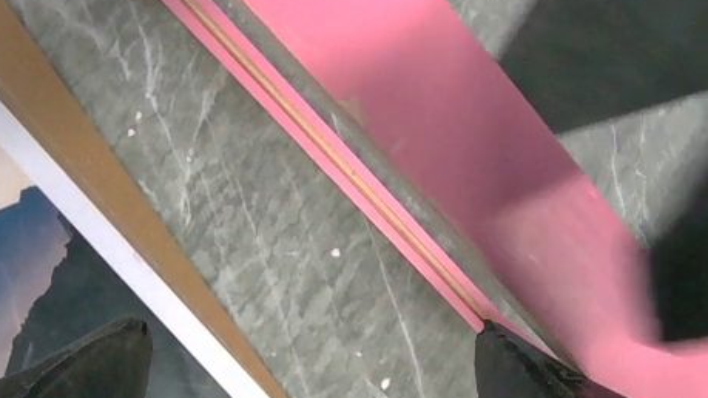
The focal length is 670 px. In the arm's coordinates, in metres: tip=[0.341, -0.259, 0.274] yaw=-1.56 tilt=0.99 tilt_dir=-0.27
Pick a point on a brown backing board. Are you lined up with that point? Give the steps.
Brown backing board: at (79, 148)
Where the gripper would land, going straight down: (152, 300)
Offset right in the image: about -0.042 m
Offset up in the image: about 0.084 m
Image right, in the arm's axes = (cos(yaw), sin(yaw)) = (cos(-1.56), sin(-1.56)) = (0.011, -1.000)
Image up, in the arm's axes = (-sin(yaw), cos(yaw)) = (1.000, 0.011)
Move = offset right * image right + offset up * image up = -0.042 * (0.011, -1.000) + 0.084 * (1.000, 0.011) = (0.084, 0.043) m
Target = tip + move = (0.341, -0.259) + (0.084, 0.043) = (0.425, -0.216) m
Length of the move = sqrt(0.084^2 + 0.043^2) = 0.094 m
Lined up (within 0.02 m)? 0.094 >= 0.02, so no
